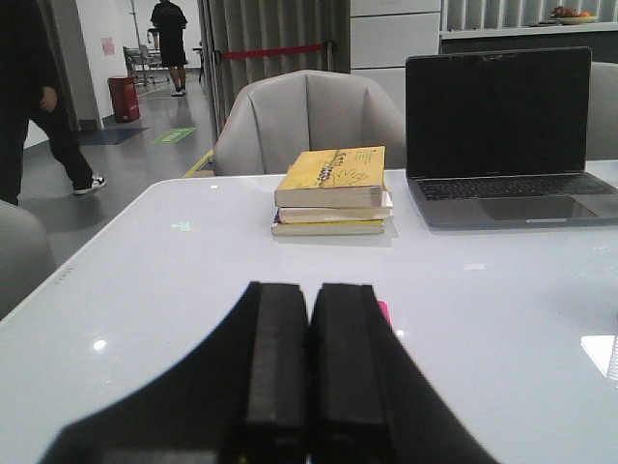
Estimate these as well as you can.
How far away does pixel (85, 426) sit from the point where this was shot in inches? Leave out the unit.
2.5
Measure the straight-line distance from pixel (595, 402) to pixel (391, 116). [inches] Leave out the unit.
33.9
How much distance lies between pixel (288, 229) and pixel (85, 426), point to point in inches? Leave out the unit.
22.8
depth from camera for pixel (454, 162)
[inches] Leave out the unit.
32.3
Report the depth value at pixel (492, 144). [inches] Leave out the unit.
31.9
is pixel (310, 120) nearer to camera compared to pixel (288, 229)
No
How far is pixel (310, 120) to pixel (454, 162) in inches? Leave out the unit.
18.5
How far does pixel (595, 402) lie from the point of view of this shot in inches? Leave out the unit.
13.6
